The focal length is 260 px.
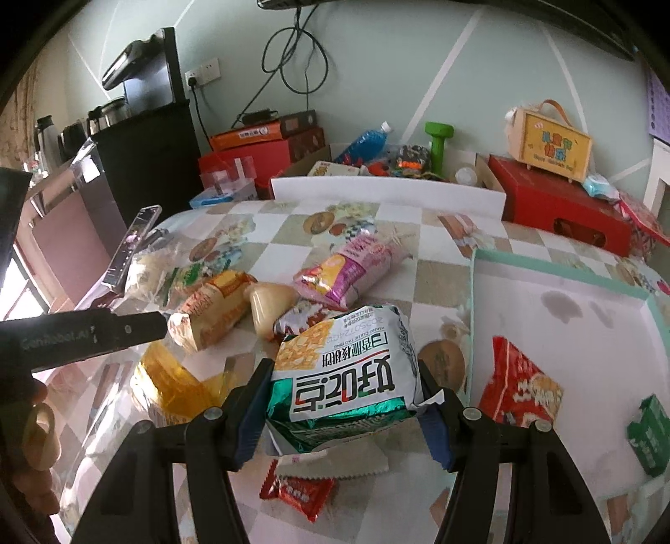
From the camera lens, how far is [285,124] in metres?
0.49

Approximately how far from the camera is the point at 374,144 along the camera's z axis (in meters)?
0.55

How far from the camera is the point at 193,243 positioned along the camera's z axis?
0.35 m

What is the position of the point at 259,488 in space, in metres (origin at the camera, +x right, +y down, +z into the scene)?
(-0.051, 0.123, 0.125)

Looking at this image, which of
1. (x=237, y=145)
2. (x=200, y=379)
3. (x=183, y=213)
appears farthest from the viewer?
(x=237, y=145)

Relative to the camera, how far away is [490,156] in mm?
501

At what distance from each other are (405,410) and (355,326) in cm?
4.2

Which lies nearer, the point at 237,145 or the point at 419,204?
the point at 419,204

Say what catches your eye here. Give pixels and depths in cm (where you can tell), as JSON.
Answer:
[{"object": "green packet", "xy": [649, 435]}, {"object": "red packet", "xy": [518, 388], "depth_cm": 11.0}]

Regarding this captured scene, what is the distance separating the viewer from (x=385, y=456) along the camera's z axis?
5.16 inches

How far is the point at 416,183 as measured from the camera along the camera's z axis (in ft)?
1.18

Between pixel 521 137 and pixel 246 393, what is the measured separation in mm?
647

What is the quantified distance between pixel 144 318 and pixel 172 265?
182mm

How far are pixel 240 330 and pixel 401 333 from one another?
17.0 cm

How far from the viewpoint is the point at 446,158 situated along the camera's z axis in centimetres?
55.8

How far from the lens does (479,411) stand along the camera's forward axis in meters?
0.07

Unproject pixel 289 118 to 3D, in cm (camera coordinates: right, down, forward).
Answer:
(-11.7, -42.0, 49.9)

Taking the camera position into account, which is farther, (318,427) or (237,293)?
(237,293)
